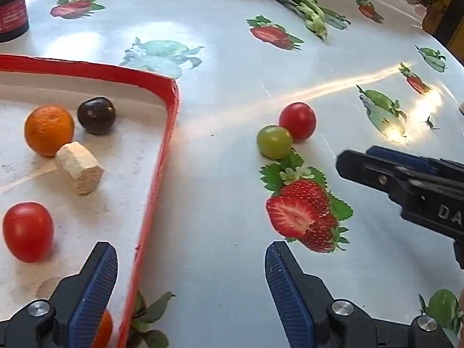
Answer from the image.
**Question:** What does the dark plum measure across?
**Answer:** approx. 2.8 centimetres

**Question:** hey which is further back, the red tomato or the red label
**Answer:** the red label

